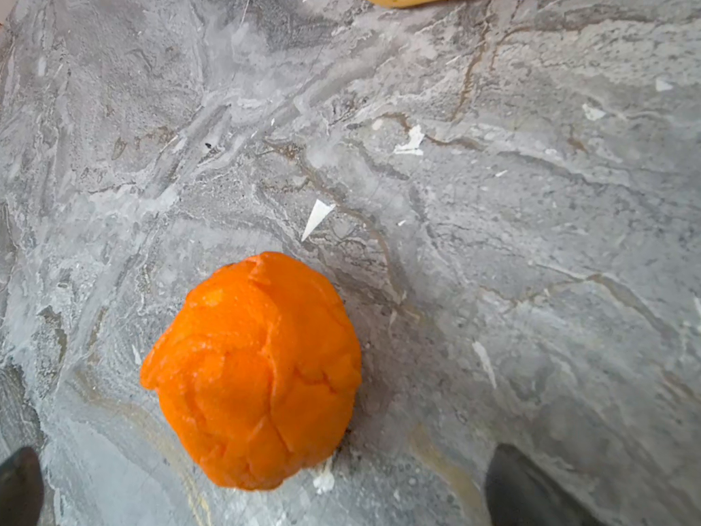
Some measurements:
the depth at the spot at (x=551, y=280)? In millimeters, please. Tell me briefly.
From the lens, the spot at (x=551, y=280) is about 157 millimeters away.
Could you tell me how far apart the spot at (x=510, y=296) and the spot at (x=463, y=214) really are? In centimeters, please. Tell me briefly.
Between the spot at (x=510, y=296) and the spot at (x=463, y=214), the distance is 3.2 centimeters.
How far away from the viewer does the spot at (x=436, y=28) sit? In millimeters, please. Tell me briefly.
The spot at (x=436, y=28) is at a depth of 204 millimeters.
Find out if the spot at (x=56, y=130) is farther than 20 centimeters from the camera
yes
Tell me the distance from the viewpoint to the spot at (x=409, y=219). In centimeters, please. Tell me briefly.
The estimated depth of the spot at (x=409, y=219) from the camera is 18.2 centimeters.
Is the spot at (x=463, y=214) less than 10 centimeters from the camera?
no
